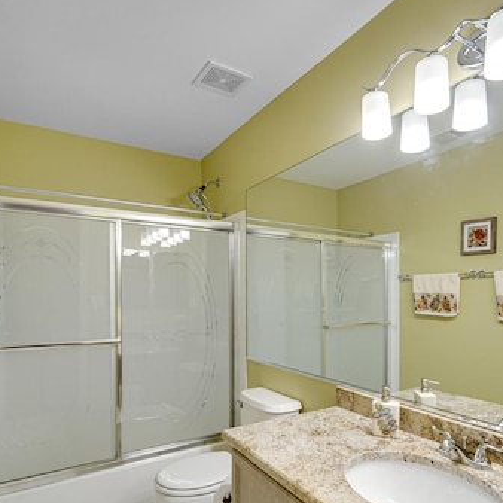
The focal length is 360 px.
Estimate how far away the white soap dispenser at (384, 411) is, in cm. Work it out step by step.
Endpoints: (386, 386), (386, 436)
True size: about 17.2 cm
Apparent size = 436 - 386 = 50 px
Depth = focal length * true size / apparent size = 360 * 17.2 / 50 = 123.8 cm
